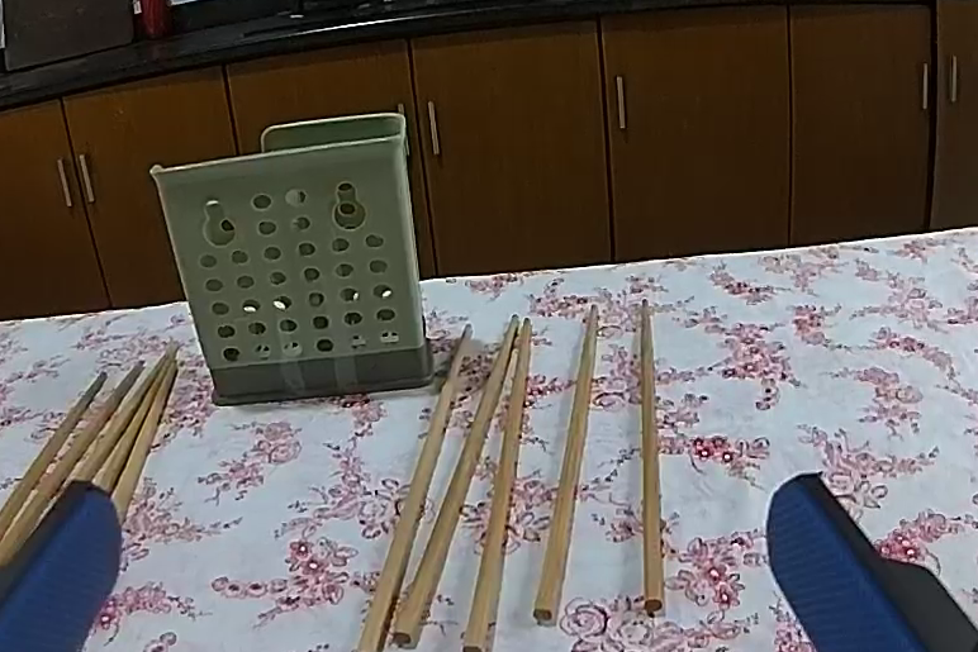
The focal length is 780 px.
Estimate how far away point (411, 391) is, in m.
0.43
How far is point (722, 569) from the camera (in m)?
0.27
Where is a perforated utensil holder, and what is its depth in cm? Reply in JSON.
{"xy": [293, 243], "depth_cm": 40.0}
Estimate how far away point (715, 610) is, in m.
0.25
